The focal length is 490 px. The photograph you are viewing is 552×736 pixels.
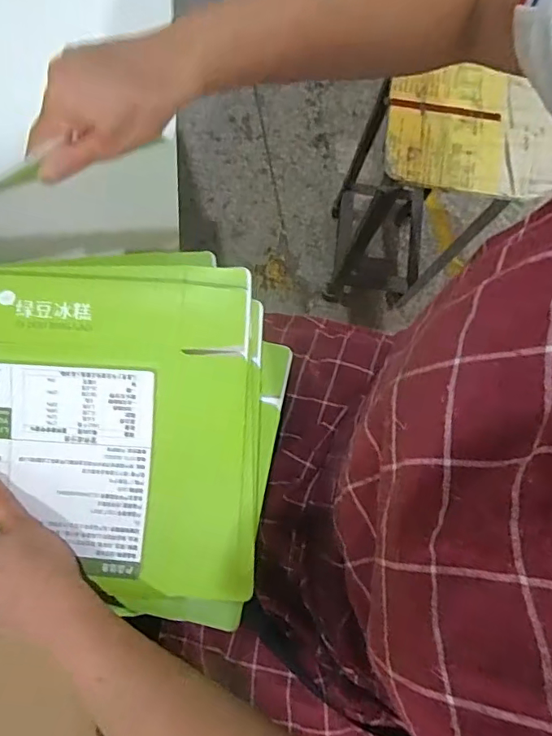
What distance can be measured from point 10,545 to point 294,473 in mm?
235

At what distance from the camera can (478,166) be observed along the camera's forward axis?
2.244 ft

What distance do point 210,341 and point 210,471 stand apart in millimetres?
96

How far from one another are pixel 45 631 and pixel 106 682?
5.0 cm

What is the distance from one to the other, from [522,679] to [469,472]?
0.06m

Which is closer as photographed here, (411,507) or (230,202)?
(411,507)

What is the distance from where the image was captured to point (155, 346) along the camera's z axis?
346mm

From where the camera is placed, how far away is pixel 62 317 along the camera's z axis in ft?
1.11

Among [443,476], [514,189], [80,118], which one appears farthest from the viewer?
[514,189]

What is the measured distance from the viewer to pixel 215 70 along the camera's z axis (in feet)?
1.00

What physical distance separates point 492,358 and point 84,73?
0.949 feet

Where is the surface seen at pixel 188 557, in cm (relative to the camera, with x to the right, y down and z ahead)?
(-6.5, 13.7, 33.8)

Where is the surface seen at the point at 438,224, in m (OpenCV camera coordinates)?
(0.382, -0.340, 1.237)

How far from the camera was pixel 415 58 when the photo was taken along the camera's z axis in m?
0.34

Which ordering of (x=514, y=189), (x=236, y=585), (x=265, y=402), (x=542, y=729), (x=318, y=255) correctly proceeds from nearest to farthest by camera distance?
(x=542, y=729) < (x=236, y=585) < (x=265, y=402) < (x=514, y=189) < (x=318, y=255)

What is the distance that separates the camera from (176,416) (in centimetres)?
35.4

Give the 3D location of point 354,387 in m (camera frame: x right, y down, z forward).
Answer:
(0.066, 0.019, 0.442)

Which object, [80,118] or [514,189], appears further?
[514,189]

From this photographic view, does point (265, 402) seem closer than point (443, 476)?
No

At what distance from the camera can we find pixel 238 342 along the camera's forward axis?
356 millimetres

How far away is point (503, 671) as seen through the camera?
0.483ft

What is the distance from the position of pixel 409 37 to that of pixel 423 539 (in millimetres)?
312

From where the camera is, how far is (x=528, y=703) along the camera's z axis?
5.57 inches
